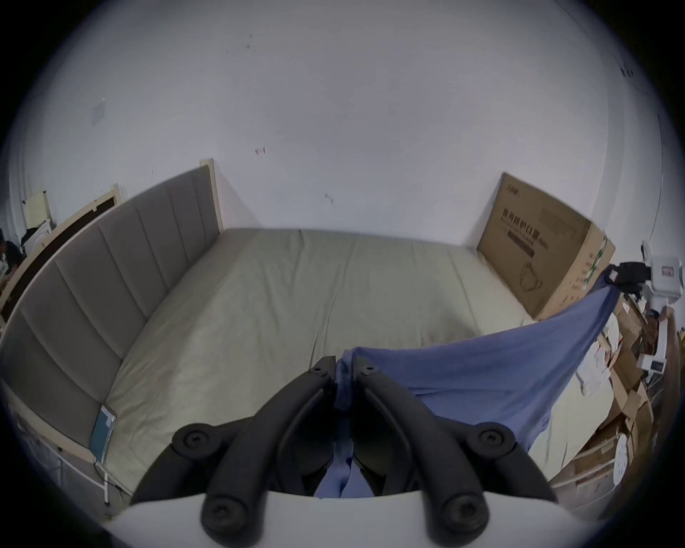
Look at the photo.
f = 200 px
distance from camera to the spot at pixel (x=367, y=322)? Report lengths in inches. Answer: 22.0 in
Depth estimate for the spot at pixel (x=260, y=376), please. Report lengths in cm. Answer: 39.7 cm
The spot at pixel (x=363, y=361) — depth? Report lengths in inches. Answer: 4.0 in
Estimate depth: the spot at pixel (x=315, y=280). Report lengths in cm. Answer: 68.4 cm
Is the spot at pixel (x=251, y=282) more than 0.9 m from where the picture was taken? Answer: no
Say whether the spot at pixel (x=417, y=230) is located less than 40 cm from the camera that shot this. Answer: no
